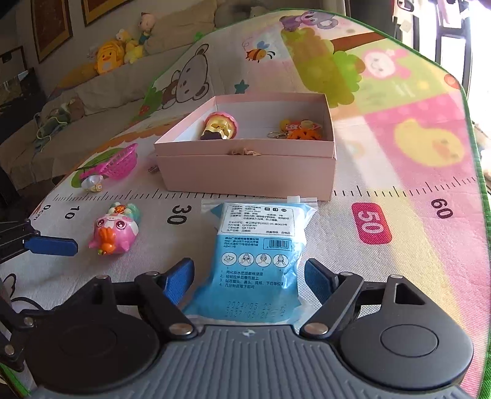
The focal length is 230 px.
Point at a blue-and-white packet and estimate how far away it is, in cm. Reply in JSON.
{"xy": [258, 255], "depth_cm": 12.2}
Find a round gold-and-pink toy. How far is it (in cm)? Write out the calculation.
Pixel: (219, 126)
Edge pixels: (204, 126), (236, 125)
Span in the image = √((236 − 204)² + (126 − 125)²) = 32 px
Real span ≈ 4.9 cm
Distance = focal length × real span ÷ span in the image = 230 × 4.9 ÷ 32 = 35.2 cm
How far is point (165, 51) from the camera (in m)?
1.033
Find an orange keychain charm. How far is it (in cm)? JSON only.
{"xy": [302, 130], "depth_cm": 30.6}
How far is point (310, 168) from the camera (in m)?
0.211
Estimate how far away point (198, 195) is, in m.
0.269
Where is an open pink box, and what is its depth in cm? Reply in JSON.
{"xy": [245, 169], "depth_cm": 23.1}
